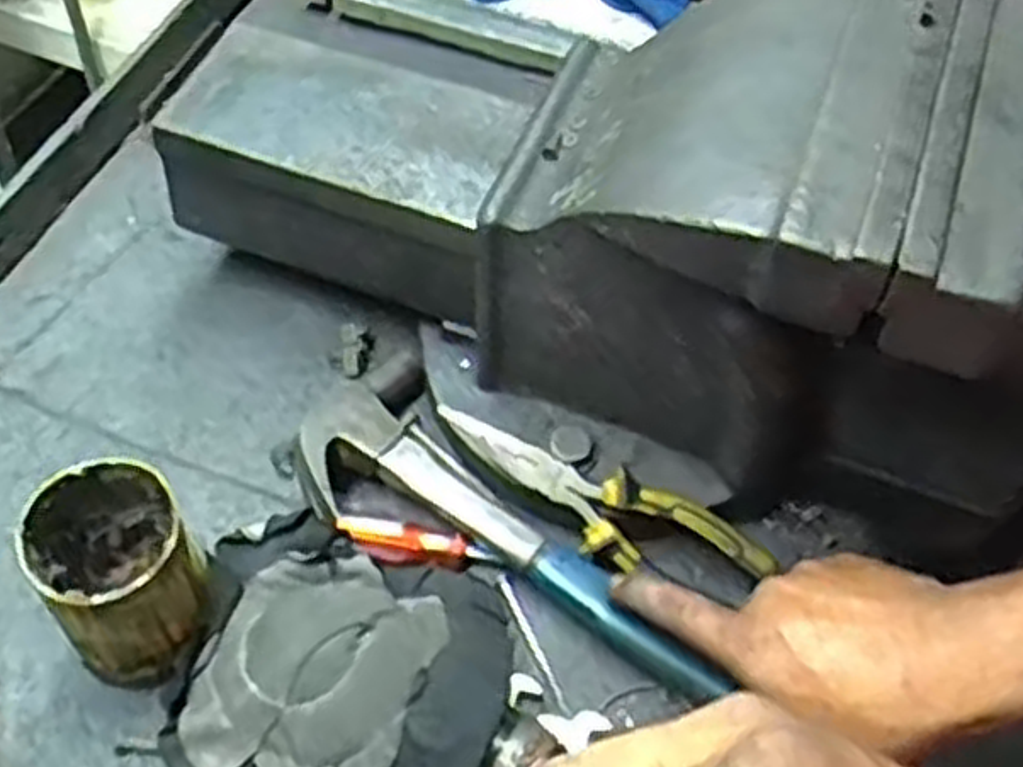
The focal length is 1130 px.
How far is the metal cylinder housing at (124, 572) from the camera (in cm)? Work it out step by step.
Endpoints: (62, 470), (168, 680)
Actual size ≈ 12.0 cm
Size in the image = √((168 − 62)² + (680 − 470)²) = 235 px
Depth = focal length × actual size / size in the image = 1130 × 12.0 / 235 = 57.7 cm
